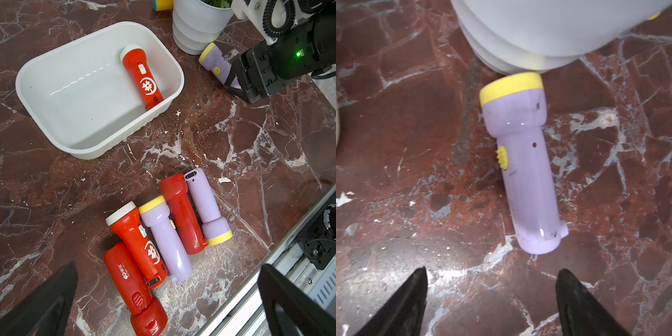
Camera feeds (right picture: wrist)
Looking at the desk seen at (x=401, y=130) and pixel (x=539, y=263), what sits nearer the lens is the desk seen at (x=401, y=130).
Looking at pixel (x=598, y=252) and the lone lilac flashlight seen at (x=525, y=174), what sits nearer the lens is the lone lilac flashlight seen at (x=525, y=174).
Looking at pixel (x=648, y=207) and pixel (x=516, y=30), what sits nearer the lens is pixel (x=516, y=30).
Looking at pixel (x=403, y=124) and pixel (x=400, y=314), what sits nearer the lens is pixel (x=400, y=314).
